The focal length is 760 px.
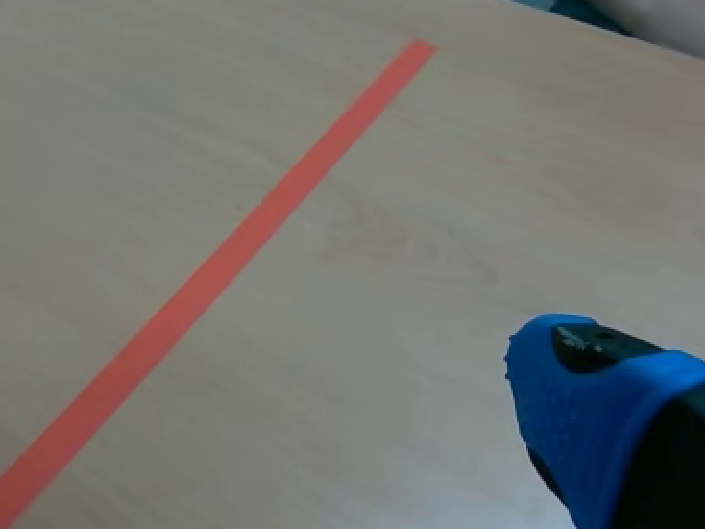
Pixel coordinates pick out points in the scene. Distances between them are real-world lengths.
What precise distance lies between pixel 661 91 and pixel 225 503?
422 millimetres

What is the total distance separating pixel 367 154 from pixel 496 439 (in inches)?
8.05

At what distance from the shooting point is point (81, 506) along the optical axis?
30.4 cm

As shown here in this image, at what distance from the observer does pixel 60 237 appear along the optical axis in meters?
0.41

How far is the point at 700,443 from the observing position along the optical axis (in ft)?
0.26

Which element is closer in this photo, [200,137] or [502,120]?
[200,137]

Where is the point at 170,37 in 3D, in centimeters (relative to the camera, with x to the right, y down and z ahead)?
(-13.3, -16.4, 54.8)

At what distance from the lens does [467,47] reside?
0.57 m

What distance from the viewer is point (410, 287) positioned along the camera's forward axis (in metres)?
0.41

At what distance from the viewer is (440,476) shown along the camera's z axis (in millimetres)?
335

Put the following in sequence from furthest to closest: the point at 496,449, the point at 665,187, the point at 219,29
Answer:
the point at 219,29, the point at 665,187, the point at 496,449

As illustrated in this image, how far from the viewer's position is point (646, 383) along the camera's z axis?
88mm

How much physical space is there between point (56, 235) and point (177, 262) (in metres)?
0.07

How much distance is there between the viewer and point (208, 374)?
0.36 metres

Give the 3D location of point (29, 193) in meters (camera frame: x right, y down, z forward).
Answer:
(-0.189, -0.042, 0.428)

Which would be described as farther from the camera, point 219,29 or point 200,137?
point 219,29

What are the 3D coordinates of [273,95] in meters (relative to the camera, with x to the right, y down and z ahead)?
(-0.054, -0.113, 0.511)

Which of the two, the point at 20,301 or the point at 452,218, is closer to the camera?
the point at 20,301

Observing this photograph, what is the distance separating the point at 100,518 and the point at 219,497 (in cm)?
5.1

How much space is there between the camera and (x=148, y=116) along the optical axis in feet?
1.59

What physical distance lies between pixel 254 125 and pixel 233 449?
9.18 inches

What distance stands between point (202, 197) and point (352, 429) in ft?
0.57

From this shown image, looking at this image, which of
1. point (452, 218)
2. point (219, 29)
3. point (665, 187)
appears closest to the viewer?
point (452, 218)
